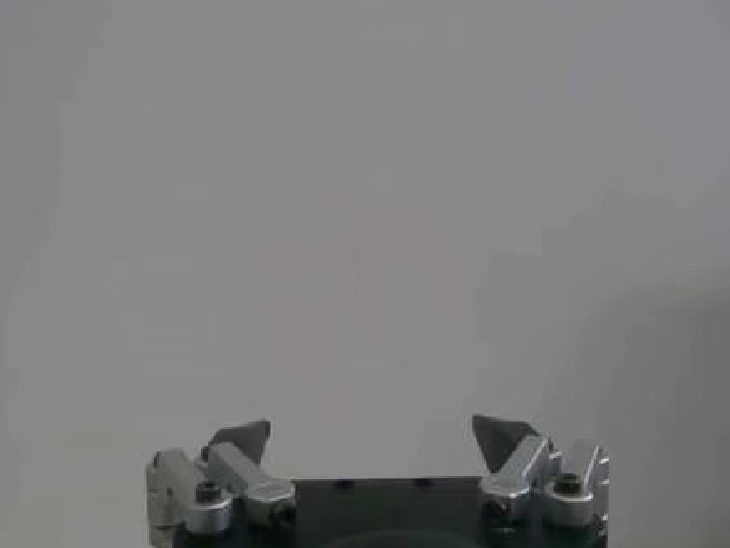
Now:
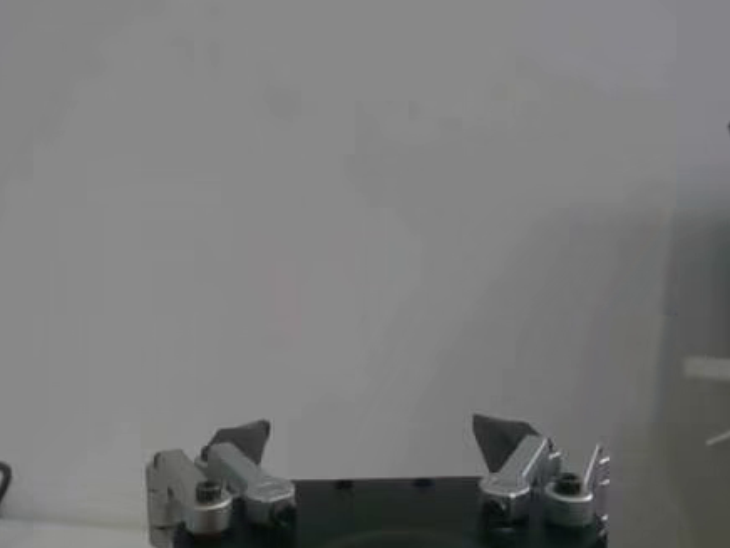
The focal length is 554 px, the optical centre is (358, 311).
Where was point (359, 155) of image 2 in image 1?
[419, 253]
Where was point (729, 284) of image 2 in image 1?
out of view
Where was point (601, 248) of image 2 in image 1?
[674, 337]
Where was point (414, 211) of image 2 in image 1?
[477, 308]
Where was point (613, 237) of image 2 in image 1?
[686, 325]
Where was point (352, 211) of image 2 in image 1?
[414, 310]
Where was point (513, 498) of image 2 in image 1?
on the gripper
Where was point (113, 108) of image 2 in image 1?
[180, 219]
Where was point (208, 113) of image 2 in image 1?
[270, 219]
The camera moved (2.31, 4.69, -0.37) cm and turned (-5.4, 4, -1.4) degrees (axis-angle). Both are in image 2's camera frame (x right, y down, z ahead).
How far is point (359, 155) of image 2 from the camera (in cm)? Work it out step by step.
Match in image 1: (419, 253)
Lens distortion: small
Corrected for the turn = (419, 253) rotated by (5.4, -4, 1.4) degrees = (383, 201)
Shift in y = 201 - 155 = 46 px
Pixels from centre = 201 - 311 = -110 px
Depth = (focal length · move down - pixels from centre · move ahead) / shift = (554 · 4.69 - (-110) · (-0.37)) / 46 = (2598.26 - 40.7) / 46 = 2557.56 / 46 = 55.6 cm
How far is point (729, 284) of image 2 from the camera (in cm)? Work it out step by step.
Match in image 1: out of view, so can't triangulate
Estimated depth ≈ 60.1 cm
